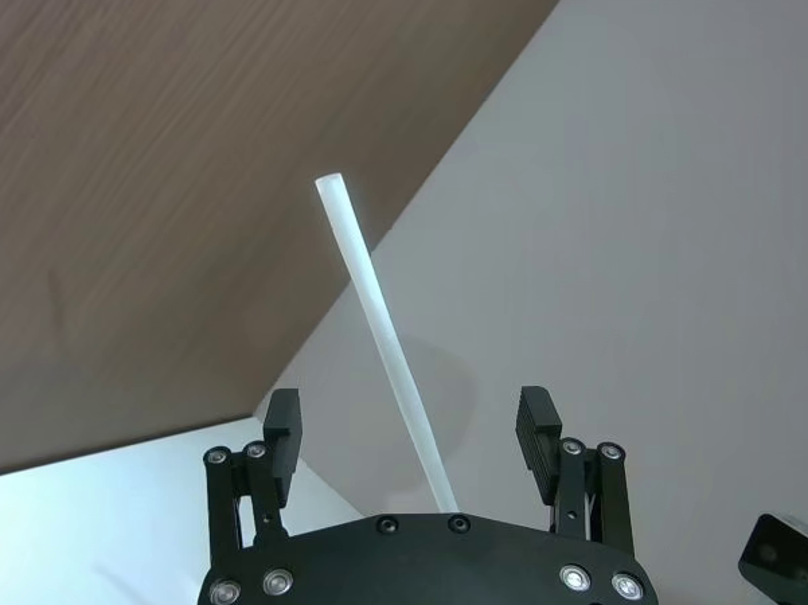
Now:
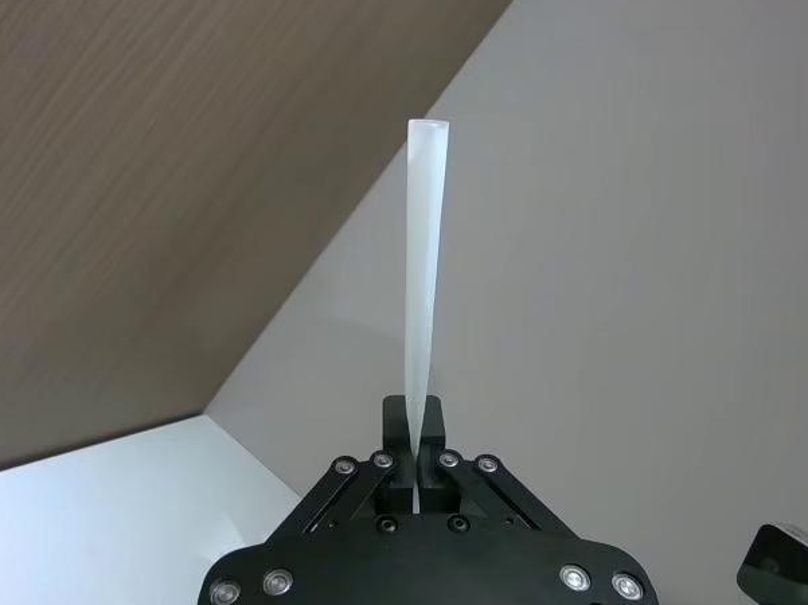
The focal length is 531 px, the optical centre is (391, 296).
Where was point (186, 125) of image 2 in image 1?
[237, 150]
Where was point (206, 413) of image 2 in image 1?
[255, 415]
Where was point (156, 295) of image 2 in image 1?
[209, 302]
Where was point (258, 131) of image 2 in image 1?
[301, 152]
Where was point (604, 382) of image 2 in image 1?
[637, 391]
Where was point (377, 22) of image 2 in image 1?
[410, 50]
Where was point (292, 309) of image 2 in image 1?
[333, 318]
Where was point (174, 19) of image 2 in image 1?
[228, 59]
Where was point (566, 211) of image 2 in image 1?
[598, 223]
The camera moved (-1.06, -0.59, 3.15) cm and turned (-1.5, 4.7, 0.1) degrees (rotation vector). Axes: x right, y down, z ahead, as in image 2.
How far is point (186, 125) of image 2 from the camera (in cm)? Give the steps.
Same point in image 1: (237, 150)
Lens distortion: small
Corrected for the turn = (237, 150) rotated by (1.5, -4.7, -0.1) degrees = (187, 131)
Parallax in y = 131 - 125 = 6 px, too small to triangulate
Depth: about 35.4 cm
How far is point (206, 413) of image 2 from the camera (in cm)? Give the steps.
Same point in image 1: (255, 415)
Lens distortion: small
Corrected for the turn = (255, 415) rotated by (1.5, -4.7, -0.1) degrees = (209, 404)
Parallax in y = 404 - 413 = -9 px, too small to triangulate
Depth: about 76.5 cm
